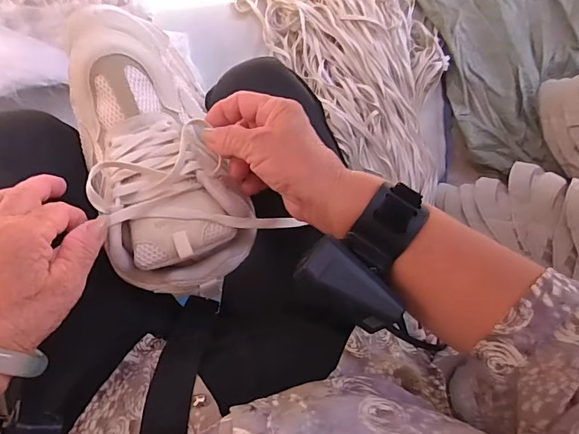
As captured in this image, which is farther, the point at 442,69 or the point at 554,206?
the point at 442,69

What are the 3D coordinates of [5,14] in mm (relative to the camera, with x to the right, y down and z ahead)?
(-439, -307, 681)

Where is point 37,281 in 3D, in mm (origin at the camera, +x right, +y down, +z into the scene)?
(-147, 39, 241)

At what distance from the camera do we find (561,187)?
0.710 m

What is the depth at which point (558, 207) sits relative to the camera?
0.709 m

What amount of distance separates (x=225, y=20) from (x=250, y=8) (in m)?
0.056

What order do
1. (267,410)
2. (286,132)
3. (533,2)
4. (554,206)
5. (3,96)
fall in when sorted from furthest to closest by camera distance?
(533,2), (554,206), (3,96), (286,132), (267,410)

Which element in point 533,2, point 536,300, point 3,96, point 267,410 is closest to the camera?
point 267,410

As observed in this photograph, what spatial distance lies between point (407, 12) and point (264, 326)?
30.76 inches

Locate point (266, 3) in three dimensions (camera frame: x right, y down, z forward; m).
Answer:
(-0.046, -0.400, 0.860)

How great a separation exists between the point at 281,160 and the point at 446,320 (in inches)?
5.95

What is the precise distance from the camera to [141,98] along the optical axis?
1.146 feet

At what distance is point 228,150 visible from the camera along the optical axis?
1.038ft

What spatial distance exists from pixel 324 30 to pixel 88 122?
0.587m

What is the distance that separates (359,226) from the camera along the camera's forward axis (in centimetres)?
27.8

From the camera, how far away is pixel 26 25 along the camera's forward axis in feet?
2.263

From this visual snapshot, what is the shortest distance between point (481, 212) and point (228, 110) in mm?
628

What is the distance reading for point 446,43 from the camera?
912 millimetres

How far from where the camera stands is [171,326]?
0.365 m

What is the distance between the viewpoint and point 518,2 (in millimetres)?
960

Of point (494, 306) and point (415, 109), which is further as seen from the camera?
point (415, 109)

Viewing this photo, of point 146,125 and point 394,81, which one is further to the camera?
point 394,81

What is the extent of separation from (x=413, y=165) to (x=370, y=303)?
607 millimetres
